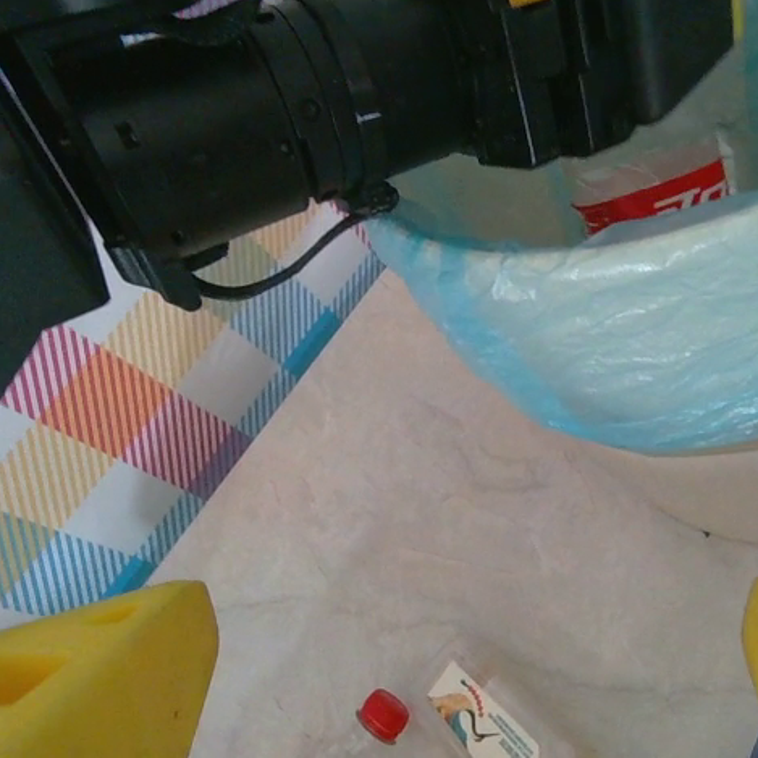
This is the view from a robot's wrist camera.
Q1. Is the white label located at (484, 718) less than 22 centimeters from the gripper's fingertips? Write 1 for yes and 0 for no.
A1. 0

